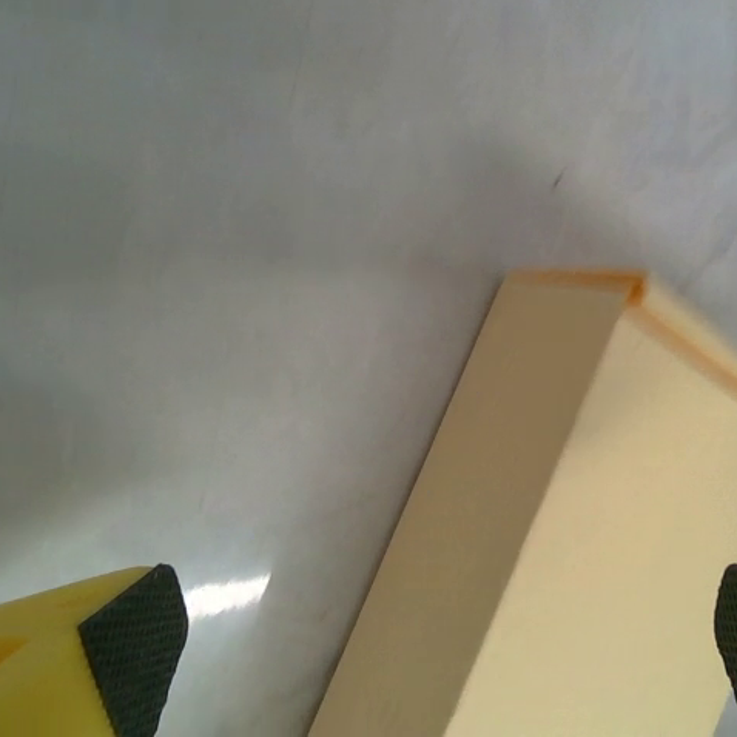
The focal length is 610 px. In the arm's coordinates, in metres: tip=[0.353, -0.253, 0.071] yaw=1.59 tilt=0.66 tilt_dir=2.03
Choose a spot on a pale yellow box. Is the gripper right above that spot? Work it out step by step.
Pale yellow box: at (614, 458)
Spot straight below the gripper: (316, 495)
Offset right in the image ≈ 0.045 m
Offset up in the image ≈ 0.011 m
Image right, in the arm's axes = (cos(yaw), sin(yaw)) = (cos(1.59), sin(1.59)) = (-0.019, 1.000)
Image up, in the arm's axes = (-sin(yaw), cos(yaw)) = (-1.000, -0.019)
Move = offset right × image right + offset up × image up = 0.045 × (-0.019, 1.000) + 0.011 × (-1.000, -0.019) = (-0.012, 0.045) m
New position = tip + move = (0.353, -0.253) + (-0.012, 0.045) = (0.341, -0.208) m
Distance to move = √((-0.012)² + 0.045²) = 0.047 m
Lined up (within 0.02 m)? 0.047 ≥ 0.02, so no
